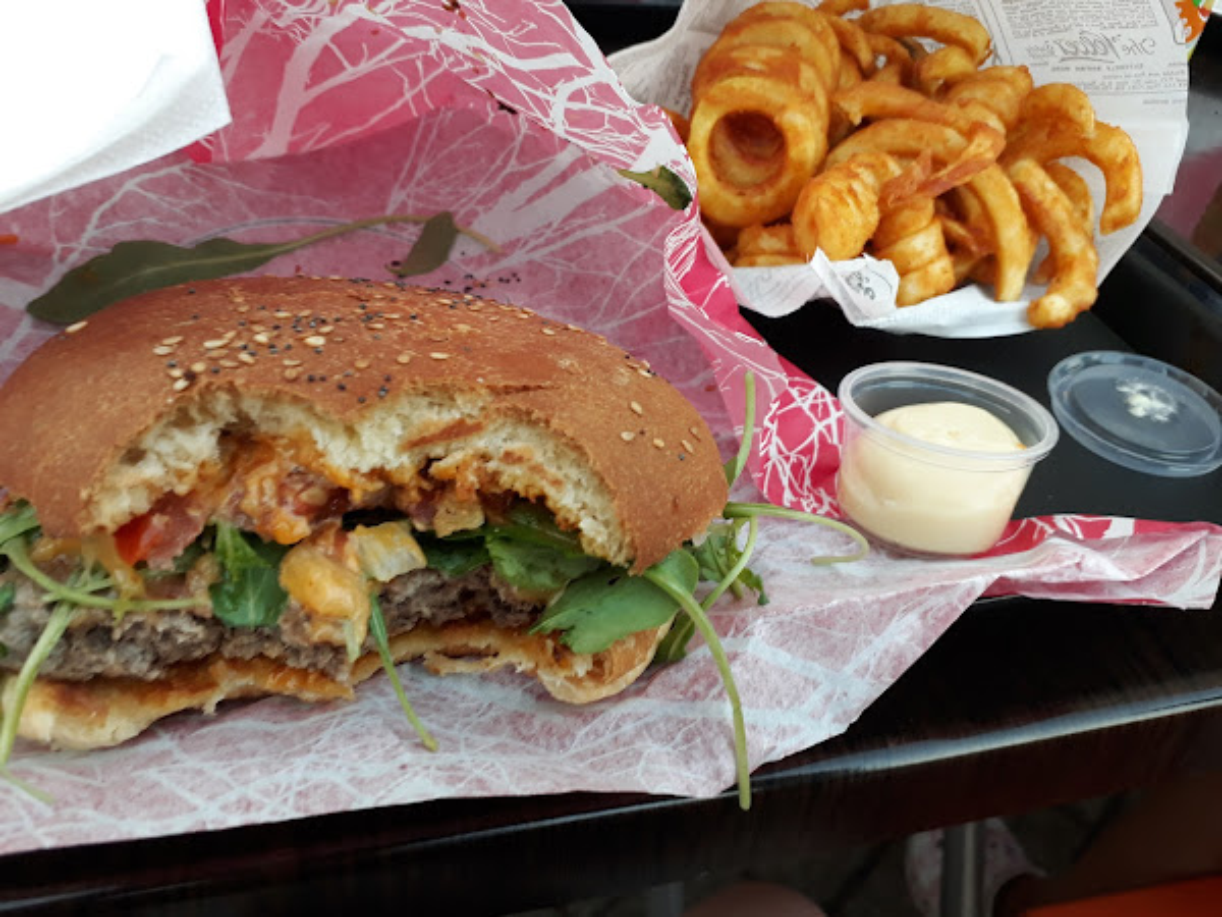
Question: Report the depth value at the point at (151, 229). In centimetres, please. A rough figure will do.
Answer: 46 cm

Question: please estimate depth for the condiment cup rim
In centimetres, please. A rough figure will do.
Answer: 49 cm

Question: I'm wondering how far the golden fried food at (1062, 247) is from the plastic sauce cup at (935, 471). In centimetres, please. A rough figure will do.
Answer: 11 cm

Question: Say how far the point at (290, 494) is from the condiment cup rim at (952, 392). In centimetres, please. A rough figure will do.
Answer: 20 cm

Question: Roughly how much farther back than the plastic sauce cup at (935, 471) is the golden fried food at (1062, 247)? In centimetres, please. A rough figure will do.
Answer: 7 cm

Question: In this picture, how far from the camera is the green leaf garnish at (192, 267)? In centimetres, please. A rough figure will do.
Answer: 45 cm

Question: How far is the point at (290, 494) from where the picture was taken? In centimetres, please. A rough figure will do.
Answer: 39 cm

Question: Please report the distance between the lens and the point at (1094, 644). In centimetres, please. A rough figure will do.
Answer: 42 cm

